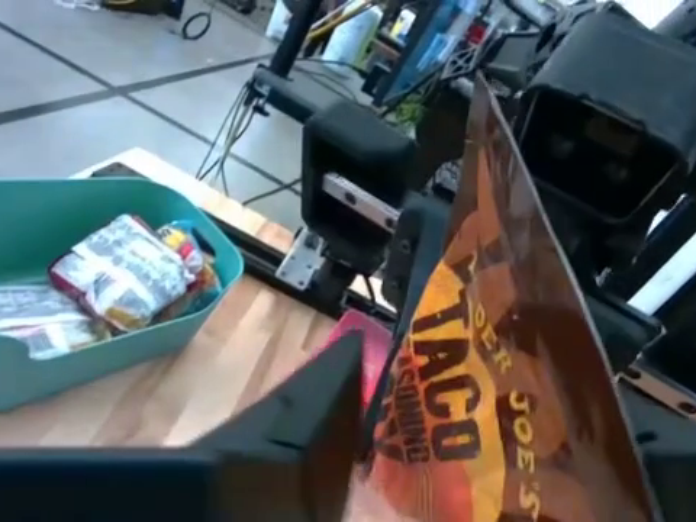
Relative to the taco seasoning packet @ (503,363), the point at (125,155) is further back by 29 in.
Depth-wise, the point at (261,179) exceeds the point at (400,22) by 67 in.
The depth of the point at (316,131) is 7 in.
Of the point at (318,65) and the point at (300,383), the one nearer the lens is the point at (300,383).
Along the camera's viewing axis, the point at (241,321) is 25 in out.
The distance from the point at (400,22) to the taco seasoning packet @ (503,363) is 52 in.
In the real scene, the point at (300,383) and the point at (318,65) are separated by 56 in, point to point.
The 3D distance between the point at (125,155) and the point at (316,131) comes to 28 in.
